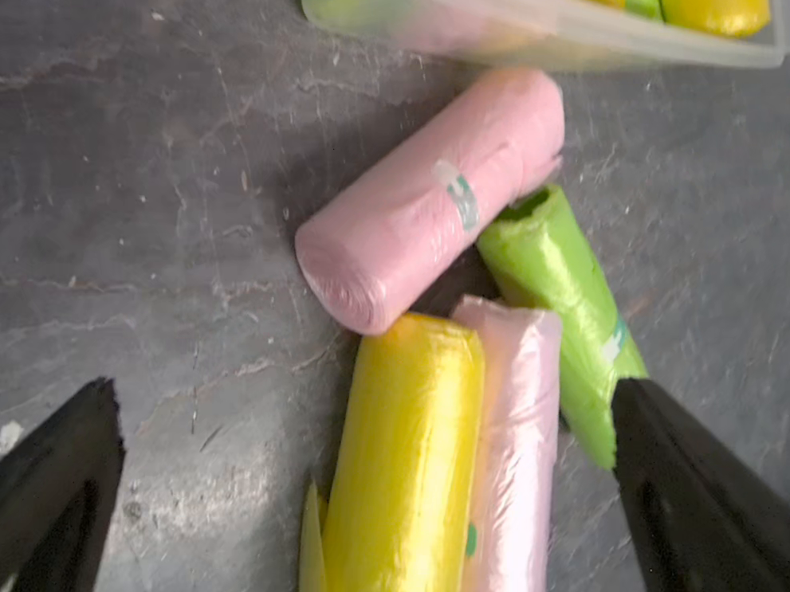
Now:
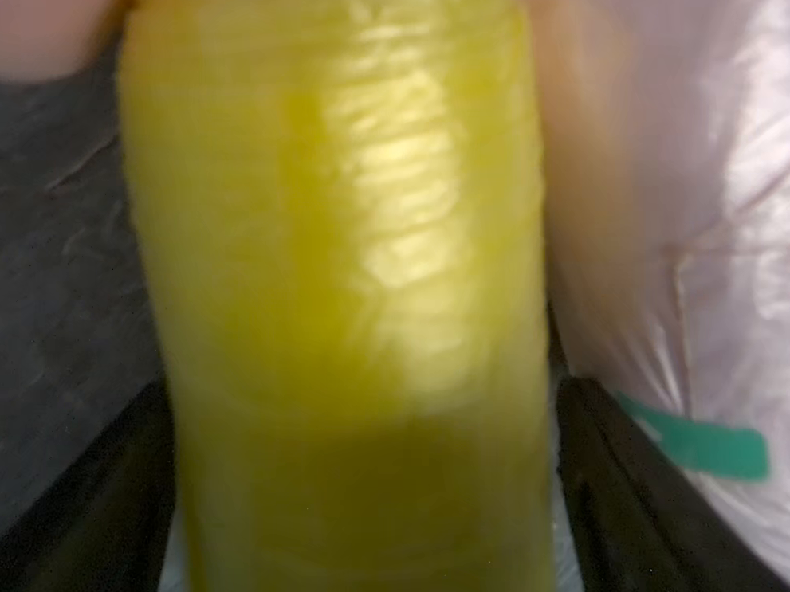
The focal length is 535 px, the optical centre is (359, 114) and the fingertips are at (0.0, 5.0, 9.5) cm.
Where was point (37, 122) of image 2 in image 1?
[301, 341]
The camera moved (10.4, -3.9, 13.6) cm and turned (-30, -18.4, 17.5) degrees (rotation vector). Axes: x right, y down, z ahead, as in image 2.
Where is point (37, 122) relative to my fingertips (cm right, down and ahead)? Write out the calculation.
Same point in image 1: (301, 341)
Lens distortion: small
With the camera's turn undone = (301, 341) rotated by (30, 18.4, -17.5) degrees = (500, 32)
Parallax in x = 500 − 37 = 463 px
Pixels from centre = 500 − 359 = 141 px
Depth = (focal length × move right − pixels from centre × move ahead) / parallax = (535 × 10.4 − 141 × 13.6) / 463 = (5564 − 1917.6) / 463 = 3646.4 / 463 = 7.9 cm
Right of the camera = (x − centre x) × depth / focal length = (37 − 359) × 7.9 / 535 = -4.8 cm
Down from the camera = (y − centre y) × depth / focal length = (122 − 114) × 7.9 / 535 = 0.1 cm
Offset = (right, down, depth) − fingertips = (-4.8, 0.1, 7.9) − (0.0, 5.0, 9.5) = (-4.8, -4.9, -1.6) cm
Between the fingers? no
